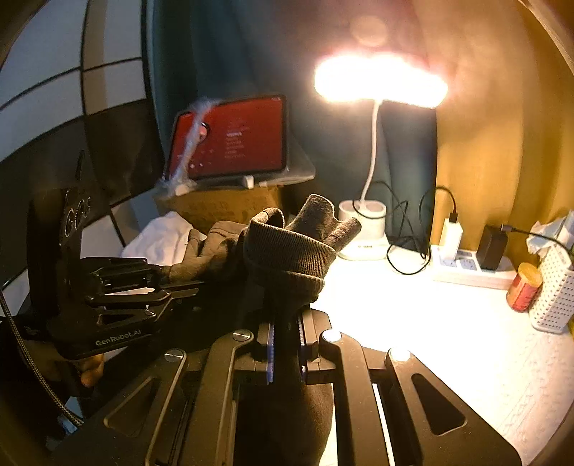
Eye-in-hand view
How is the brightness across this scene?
Uneven, with an overexposed lamp and dark shadows
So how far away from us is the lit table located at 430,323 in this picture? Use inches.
9.1 in.
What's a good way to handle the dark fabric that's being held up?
Grip it firmly by a thick fold and lift it slowly, keeping it clear of the lamp and cables.
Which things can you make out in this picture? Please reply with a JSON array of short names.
["desk lamp", "dark brownish fabric", "black gripper", "table", "screen-like panel with a red face", "power strip", "plugs and black cables", "small orange-red container", "white perforated basket", "white cloth", "curtains"]
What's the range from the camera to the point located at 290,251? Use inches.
3.7 in.
